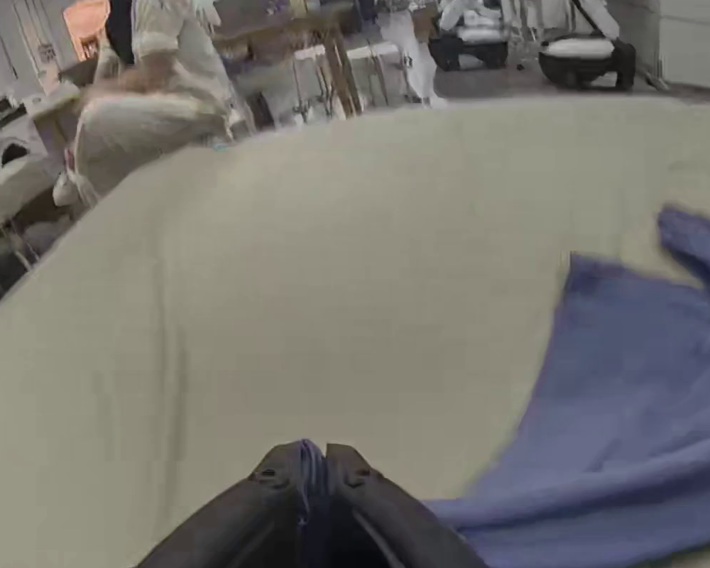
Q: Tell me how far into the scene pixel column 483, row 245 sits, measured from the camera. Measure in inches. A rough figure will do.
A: 17 inches
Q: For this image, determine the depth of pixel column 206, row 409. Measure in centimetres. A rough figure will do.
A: 32 centimetres
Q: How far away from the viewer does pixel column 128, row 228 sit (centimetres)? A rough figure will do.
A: 66 centimetres
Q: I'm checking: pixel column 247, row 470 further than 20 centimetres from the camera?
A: yes
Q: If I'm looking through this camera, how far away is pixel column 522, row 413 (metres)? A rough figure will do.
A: 0.28 metres
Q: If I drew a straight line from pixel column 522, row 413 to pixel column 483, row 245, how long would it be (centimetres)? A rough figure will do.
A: 22 centimetres
